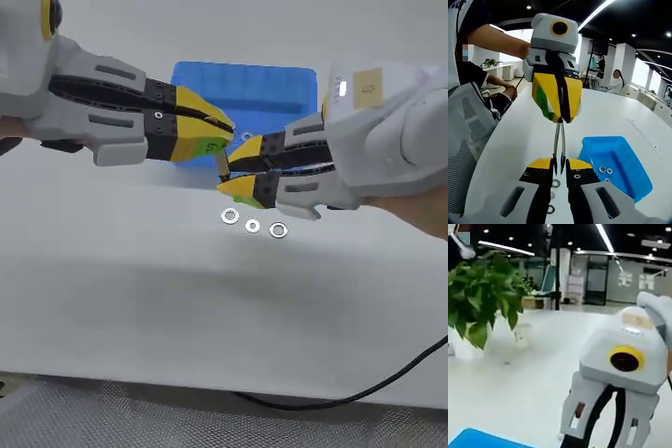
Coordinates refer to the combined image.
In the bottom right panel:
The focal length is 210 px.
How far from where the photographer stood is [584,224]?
14.701ft

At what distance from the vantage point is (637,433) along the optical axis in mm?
163

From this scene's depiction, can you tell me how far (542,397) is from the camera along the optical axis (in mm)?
460

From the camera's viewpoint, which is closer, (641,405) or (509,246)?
(641,405)

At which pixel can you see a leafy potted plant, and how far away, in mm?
[469,298], 508 mm

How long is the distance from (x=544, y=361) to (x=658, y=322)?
53.4 centimetres

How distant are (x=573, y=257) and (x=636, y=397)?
5997mm

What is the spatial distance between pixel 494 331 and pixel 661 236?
5059 mm

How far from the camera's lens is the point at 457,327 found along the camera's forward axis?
0.537 metres

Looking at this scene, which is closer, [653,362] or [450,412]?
[653,362]

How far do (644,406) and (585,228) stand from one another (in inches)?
208.02

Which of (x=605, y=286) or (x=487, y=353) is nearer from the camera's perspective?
(x=487, y=353)

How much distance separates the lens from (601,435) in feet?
1.099

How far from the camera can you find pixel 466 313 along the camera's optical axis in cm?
55.5

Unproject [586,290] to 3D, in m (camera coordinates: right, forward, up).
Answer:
(0.735, 5.785, 1.269)

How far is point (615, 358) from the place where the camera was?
0.555ft

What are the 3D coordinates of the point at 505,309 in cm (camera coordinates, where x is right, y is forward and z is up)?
(-15.7, 59.4, 7.6)

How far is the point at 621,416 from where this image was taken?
18.1 centimetres
